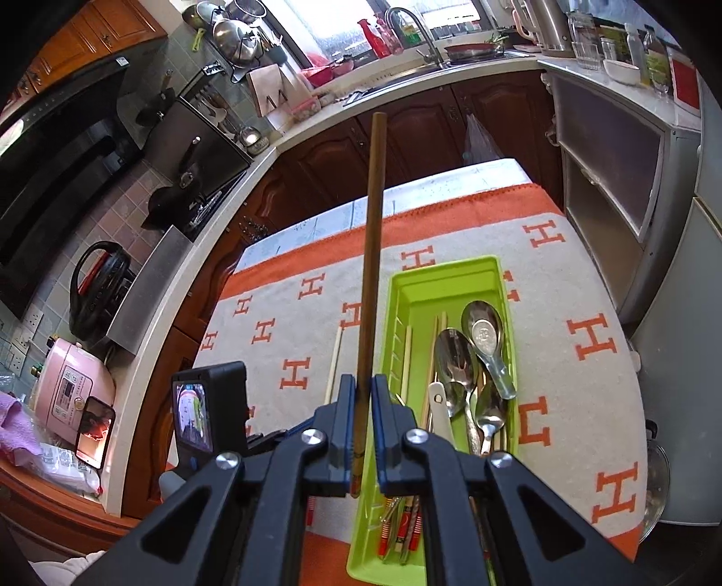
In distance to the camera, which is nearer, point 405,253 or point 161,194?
point 405,253

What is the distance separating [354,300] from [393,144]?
819 mm

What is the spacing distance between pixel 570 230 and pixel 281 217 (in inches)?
36.41

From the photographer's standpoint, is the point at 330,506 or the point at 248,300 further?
the point at 248,300

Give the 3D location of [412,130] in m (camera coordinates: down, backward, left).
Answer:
(-0.662, -0.841, -0.185)

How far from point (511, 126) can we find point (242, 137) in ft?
3.71

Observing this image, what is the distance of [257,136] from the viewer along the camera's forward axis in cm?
100.7

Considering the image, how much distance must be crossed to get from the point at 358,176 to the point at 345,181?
0.06 meters

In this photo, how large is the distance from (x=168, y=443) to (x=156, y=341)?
23.8 cm

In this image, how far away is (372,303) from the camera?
0.11 meters

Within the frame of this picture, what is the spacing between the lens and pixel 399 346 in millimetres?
279

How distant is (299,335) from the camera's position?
38.5 cm

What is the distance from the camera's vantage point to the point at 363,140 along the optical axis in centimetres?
89.8

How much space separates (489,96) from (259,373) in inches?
41.97

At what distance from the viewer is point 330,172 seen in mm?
1029

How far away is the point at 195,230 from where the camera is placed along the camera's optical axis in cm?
71.4

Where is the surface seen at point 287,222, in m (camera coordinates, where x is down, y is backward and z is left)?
(-0.337, -0.986, 0.283)

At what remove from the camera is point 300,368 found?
0.35 meters

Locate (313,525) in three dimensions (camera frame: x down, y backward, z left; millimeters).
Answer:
(221, -218, 50)

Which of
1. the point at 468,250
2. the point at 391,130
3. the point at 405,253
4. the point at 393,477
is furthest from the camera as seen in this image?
the point at 391,130

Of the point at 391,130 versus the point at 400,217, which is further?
the point at 391,130

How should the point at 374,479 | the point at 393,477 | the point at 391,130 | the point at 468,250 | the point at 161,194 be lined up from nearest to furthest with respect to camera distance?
the point at 393,477 → the point at 374,479 → the point at 468,250 → the point at 391,130 → the point at 161,194

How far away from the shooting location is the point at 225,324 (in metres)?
0.51
